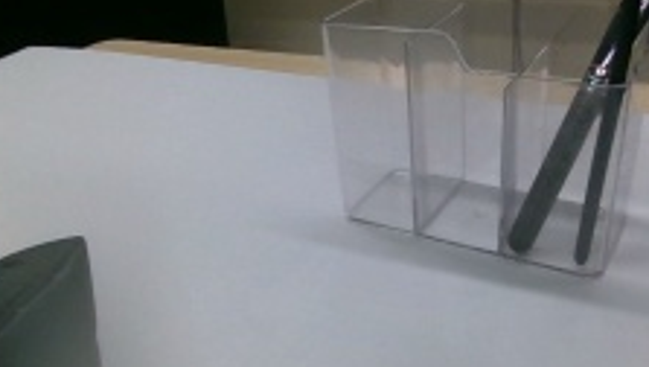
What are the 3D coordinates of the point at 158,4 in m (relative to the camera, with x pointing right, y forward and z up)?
(-0.348, 1.359, 0.375)

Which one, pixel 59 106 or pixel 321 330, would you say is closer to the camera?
pixel 321 330

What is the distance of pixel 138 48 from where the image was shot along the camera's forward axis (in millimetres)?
732

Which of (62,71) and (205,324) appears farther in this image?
(62,71)

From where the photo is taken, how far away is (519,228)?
0.874 feet

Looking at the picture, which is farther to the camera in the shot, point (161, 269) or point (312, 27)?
point (312, 27)

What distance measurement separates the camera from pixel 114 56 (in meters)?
0.621

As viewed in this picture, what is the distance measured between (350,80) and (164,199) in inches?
5.61

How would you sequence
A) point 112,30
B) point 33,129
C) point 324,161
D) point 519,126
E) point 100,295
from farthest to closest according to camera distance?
point 112,30, point 33,129, point 324,161, point 100,295, point 519,126

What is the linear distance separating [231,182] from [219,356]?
0.144m

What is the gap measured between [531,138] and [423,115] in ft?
0.152

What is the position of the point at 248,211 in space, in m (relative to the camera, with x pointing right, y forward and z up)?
(-0.040, 0.341, -0.015)

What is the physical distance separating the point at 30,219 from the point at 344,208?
0.181m

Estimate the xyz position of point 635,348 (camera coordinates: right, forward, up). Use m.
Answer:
(0.113, 0.223, -0.060)

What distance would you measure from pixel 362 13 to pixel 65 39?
1.065 m

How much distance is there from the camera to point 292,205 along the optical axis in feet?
1.122

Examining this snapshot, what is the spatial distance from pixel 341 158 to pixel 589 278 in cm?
12.3

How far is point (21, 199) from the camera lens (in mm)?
383

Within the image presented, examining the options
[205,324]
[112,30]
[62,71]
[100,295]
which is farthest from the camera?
[112,30]

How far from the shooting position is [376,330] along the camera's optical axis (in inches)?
9.79

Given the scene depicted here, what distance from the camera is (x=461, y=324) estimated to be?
9.67 inches

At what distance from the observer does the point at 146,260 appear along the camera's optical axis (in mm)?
312

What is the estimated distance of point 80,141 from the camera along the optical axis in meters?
0.452
